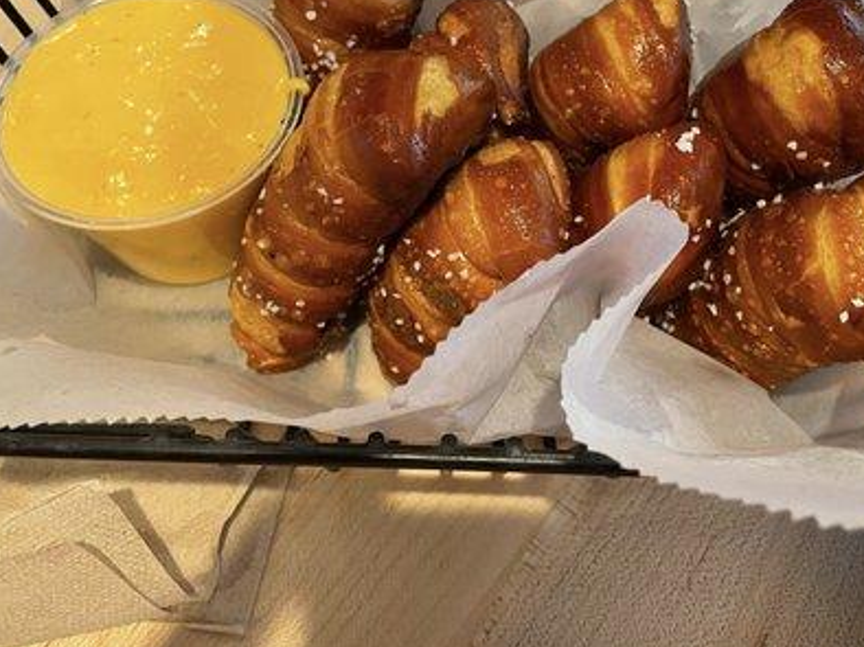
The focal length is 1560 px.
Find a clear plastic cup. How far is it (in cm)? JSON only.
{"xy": [174, 229], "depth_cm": 36.2}
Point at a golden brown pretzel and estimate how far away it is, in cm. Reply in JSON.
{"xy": [347, 196], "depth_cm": 33.0}
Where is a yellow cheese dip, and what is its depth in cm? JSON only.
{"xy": [150, 126], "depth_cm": 37.3}
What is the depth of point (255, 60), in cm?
38.5
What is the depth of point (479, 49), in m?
0.353
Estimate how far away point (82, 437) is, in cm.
32.0
